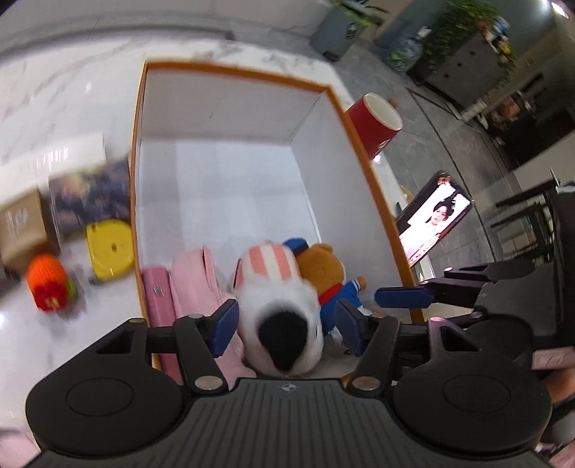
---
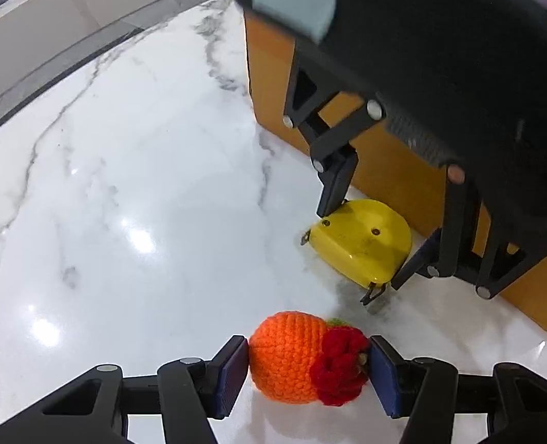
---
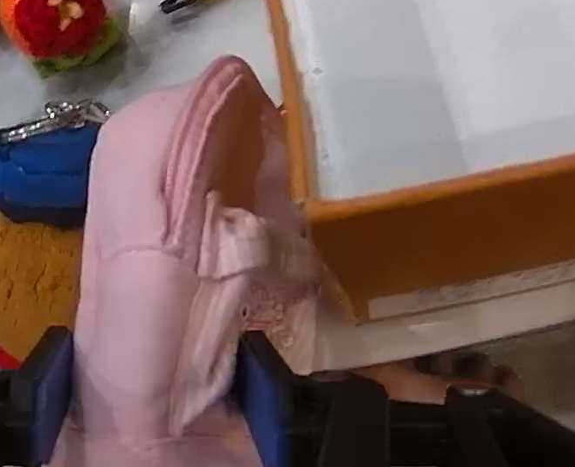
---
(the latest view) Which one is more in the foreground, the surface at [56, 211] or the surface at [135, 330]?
The surface at [135, 330]

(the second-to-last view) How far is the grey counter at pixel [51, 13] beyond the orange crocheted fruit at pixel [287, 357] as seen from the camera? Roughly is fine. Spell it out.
One hundred two centimetres

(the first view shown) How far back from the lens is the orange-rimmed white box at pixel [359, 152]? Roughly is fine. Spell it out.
Twenty-six centimetres

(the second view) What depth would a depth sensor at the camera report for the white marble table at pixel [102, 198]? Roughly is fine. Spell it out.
Thirty centimetres

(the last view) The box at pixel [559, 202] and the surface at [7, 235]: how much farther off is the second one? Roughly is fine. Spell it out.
Six centimetres

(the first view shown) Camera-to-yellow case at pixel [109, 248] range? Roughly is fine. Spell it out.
Twenty centimetres

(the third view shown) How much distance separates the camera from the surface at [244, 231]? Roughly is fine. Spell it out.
Thirteen centimetres

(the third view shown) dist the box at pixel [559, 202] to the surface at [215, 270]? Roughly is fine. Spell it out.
Six centimetres

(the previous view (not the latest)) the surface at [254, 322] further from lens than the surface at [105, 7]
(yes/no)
No

